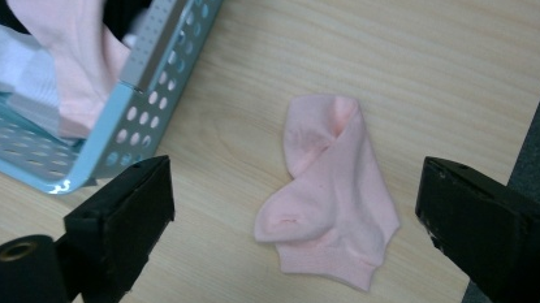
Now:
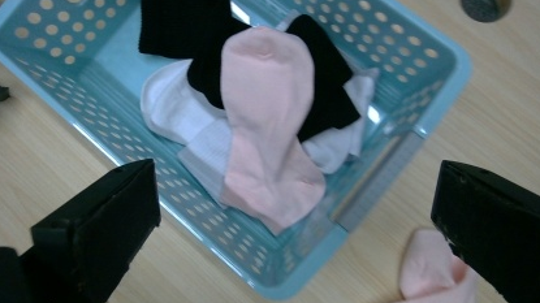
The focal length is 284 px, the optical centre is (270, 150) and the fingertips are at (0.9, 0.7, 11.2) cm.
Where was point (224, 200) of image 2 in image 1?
[64, 134]
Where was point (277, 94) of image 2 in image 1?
out of view
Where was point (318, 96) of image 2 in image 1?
out of view
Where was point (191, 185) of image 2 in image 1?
[22, 126]
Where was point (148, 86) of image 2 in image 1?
out of view
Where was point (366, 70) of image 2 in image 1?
out of view
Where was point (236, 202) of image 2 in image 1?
[77, 131]
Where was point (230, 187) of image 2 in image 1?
[67, 117]
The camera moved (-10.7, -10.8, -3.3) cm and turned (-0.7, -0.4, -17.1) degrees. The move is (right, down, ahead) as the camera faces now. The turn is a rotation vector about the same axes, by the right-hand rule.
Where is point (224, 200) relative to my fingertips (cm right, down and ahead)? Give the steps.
Match in image 1: (64, 134)
Lens distortion: small
With the camera's turn undone = (64, 134) rotated by (0.7, 0.4, 17.1) degrees = (81, 71)
Disparity in x = 81 - 224 = -143 px
Pixels from centre = 81 - 270 = -189 px
Depth = (focal length * move right - pixels from centre * move ahead) / disparity = (284 * (-10.7) - (-189) * (-3.3)) / (-143) = (-3038.8 - 623.7) / (-143) = -3662.5 / (-143) = 25.6 cm
Right of the camera = (x - centre x) * depth / focal length = (224 - 270) * 25.6 / 284 = -4.1 cm
Down from the camera = (y - centre y) * depth / focal length = (200 - 150) * 25.6 / 284 = 4.5 cm
From the fingertips = (right, down, depth) - fingertips = (-4.1, 4.5, 25.6) - (0.9, 0.7, 11.2) = (-5.0, 3.8, 14.4) cm
Between the fingers? no
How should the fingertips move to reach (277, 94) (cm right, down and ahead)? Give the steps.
Match in image 1: out of view, so can't triangulate
Depth by eye: about 22.6 cm
Right of the camera = (x - centre x) * depth / focal length = (277 - 270) * 22.6 / 284 = 0.6 cm
Down from the camera = (y - centre y) * depth / focal length = (94 - 150) * 22.6 / 284 = -4.5 cm
From the fingertips = (right, down, depth) - fingertips = (0.6, -4.5, 22.6) - (0.9, 0.7, 11.2) = (-0.3, -5.2, 11.4) cm
Between the fingers? no
